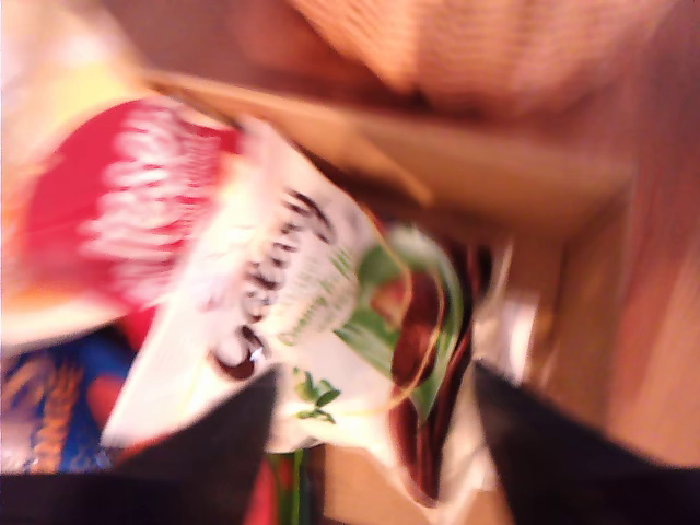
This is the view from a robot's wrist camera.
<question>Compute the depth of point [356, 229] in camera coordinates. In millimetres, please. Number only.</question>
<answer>197</answer>
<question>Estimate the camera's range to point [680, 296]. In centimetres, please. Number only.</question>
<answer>22.6</answer>
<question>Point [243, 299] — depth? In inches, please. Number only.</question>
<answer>6.6</answer>
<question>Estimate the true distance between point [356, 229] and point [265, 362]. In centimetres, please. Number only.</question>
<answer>6.5</answer>
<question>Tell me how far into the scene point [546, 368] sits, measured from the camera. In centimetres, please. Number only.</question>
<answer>22.0</answer>
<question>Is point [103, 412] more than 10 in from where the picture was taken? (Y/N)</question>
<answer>N.</answer>
